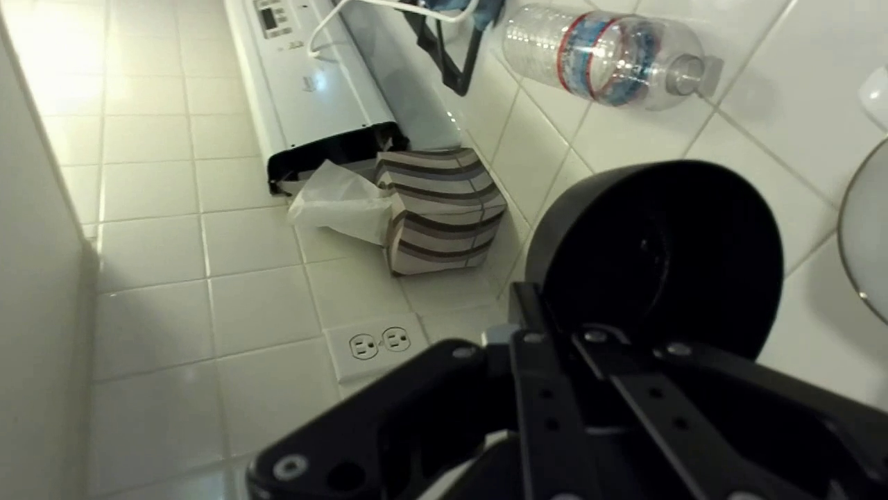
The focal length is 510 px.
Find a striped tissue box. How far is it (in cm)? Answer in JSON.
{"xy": [448, 207], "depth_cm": 57.9}
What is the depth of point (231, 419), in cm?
48.8
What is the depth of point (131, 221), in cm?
62.7
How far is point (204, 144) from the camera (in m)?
0.751
